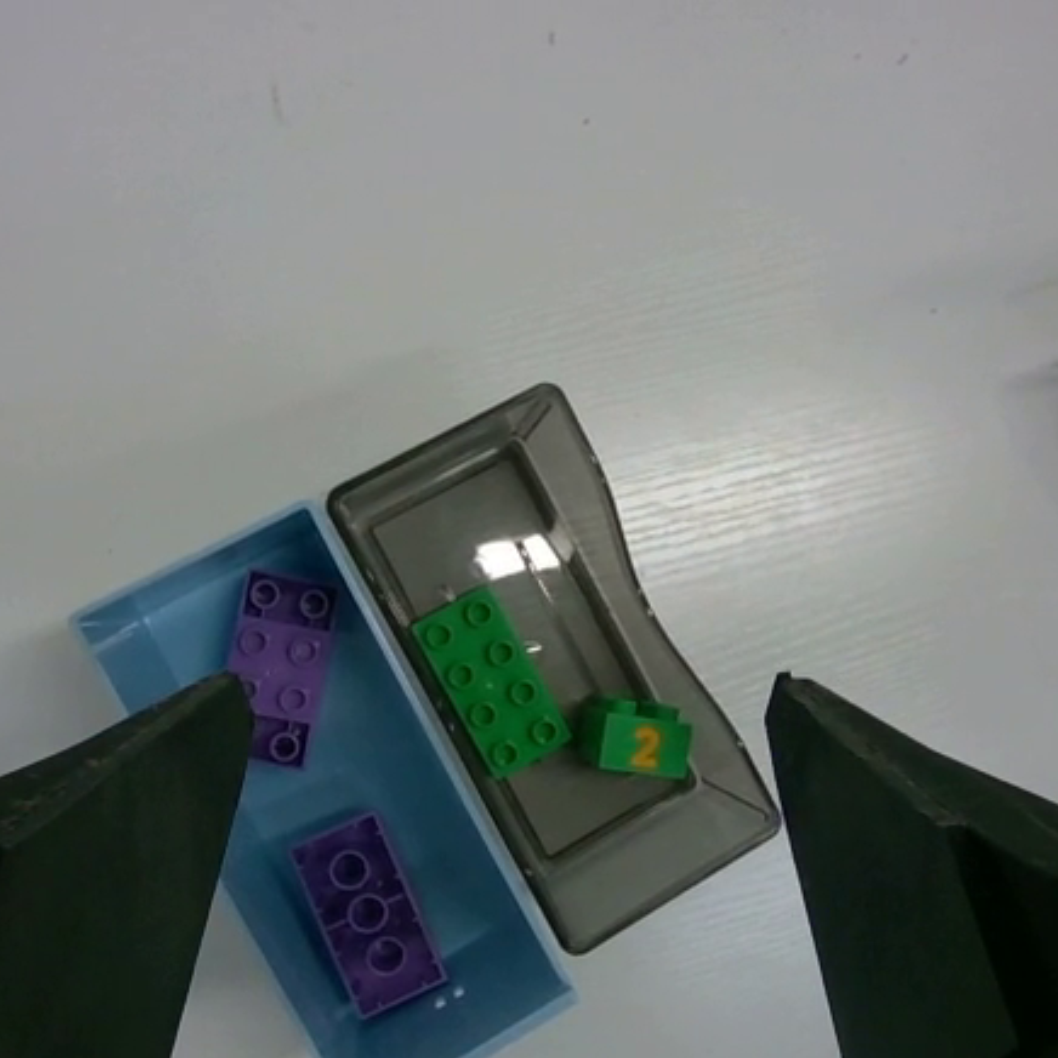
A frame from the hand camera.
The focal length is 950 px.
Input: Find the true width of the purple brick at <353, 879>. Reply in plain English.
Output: 3.1 cm
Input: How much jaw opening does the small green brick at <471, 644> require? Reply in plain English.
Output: It's about 3.1 cm across.
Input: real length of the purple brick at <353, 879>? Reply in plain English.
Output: around 6.0 cm
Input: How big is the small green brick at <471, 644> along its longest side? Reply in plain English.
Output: About 6.3 cm.
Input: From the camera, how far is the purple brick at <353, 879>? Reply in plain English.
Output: 30.9 cm from the camera.
